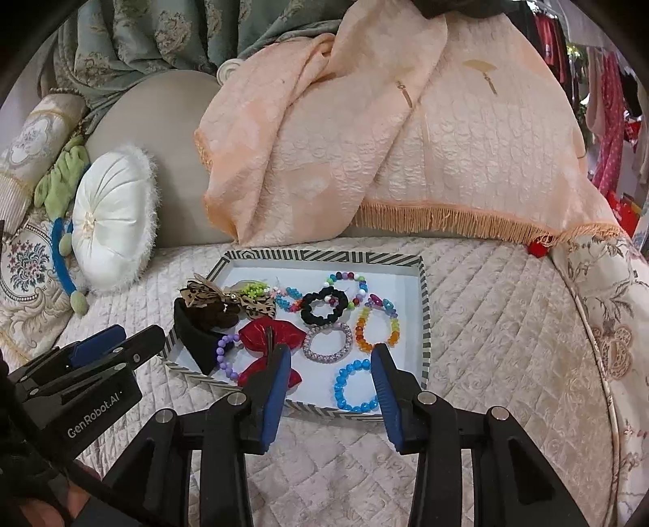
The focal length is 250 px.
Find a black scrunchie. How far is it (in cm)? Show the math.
Pixel: (309, 319)
Edge pixels: (301, 315), (347, 298)
Size in the image = √((347 − 301)² + (315 − 298)²) = 49 px
Real size ≈ 6.4 cm
Depth = focal length × real size ÷ size in the image = 250 × 6.4 ÷ 49 = 32.7 cm
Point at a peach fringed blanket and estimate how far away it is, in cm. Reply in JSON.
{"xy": [404, 121], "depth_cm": 30.8}
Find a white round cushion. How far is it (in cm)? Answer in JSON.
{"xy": [120, 202], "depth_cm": 39.0}
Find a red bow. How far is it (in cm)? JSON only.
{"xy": [253, 333], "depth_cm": 29.6}
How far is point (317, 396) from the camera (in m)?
0.250
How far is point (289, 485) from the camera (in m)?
0.181
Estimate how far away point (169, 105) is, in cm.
37.8
